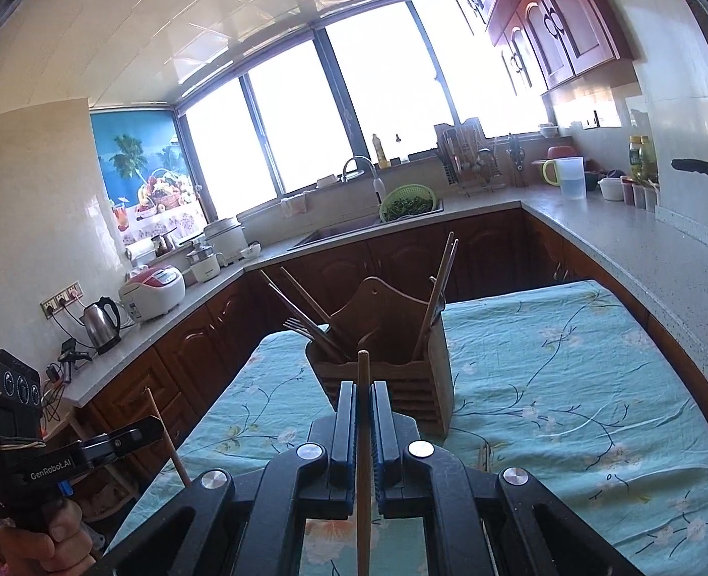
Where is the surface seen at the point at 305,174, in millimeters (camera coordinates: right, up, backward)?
(-349, 813, -2108)

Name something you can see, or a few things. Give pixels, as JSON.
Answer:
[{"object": "matching wooden chopstick", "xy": [364, 443]}]

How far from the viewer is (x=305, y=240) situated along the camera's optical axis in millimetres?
1773

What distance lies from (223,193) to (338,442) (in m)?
2.59

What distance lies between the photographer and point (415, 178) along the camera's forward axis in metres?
1.73

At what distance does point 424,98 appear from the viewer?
1.69 meters

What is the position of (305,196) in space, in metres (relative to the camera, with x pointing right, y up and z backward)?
(-0.317, 0.597, -1.949)

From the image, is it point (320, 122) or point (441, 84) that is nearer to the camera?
point (441, 84)

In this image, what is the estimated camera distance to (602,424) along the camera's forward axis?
24.0 centimetres

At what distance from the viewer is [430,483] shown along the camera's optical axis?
65mm

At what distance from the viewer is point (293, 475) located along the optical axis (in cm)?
6.7

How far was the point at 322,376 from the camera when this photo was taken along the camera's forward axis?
361mm

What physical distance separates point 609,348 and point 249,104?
2.46 m

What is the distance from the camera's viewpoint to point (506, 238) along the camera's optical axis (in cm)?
123.1

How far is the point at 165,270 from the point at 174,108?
176.1cm

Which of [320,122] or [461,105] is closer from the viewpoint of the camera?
[461,105]

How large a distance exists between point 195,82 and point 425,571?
288.4 centimetres

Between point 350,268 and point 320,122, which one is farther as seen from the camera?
point 320,122
